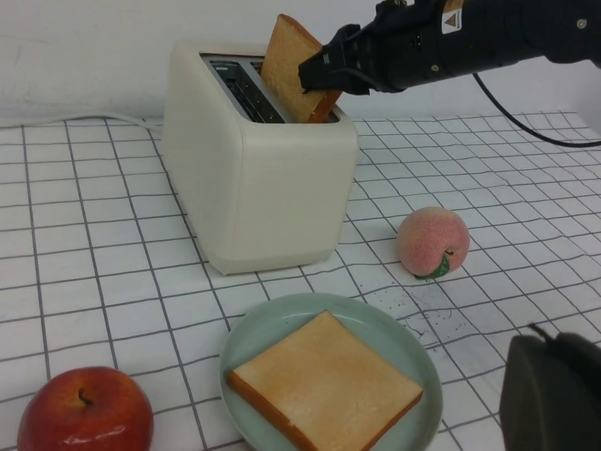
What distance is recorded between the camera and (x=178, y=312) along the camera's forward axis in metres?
0.513

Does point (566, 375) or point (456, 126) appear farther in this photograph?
point (456, 126)

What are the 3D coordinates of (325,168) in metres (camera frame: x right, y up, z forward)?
(0.022, 0.049, 0.489)

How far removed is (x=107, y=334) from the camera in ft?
1.576

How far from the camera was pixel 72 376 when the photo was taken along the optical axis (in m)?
0.363

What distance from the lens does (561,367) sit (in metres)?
0.098

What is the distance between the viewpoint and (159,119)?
31.21 inches

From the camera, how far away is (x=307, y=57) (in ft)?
1.628

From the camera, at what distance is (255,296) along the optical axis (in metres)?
0.548

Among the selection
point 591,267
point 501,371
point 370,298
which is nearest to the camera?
point 501,371

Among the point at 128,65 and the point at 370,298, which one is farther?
the point at 128,65

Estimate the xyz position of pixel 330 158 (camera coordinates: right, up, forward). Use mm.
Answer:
(26, 58, 484)

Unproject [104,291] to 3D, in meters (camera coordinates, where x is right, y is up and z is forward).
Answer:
(-0.176, -0.059, 0.517)

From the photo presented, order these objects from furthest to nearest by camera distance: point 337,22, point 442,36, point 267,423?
point 337,22 → point 267,423 → point 442,36

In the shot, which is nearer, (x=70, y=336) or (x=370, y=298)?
(x=70, y=336)

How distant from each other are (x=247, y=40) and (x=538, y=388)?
0.745m

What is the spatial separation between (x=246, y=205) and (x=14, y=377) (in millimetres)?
219

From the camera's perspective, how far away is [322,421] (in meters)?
0.408

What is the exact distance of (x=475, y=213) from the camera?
2.499 ft

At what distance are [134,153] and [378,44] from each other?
385 mm

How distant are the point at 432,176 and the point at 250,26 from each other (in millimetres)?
329

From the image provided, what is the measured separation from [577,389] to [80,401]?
32.2cm

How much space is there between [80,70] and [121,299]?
353 mm
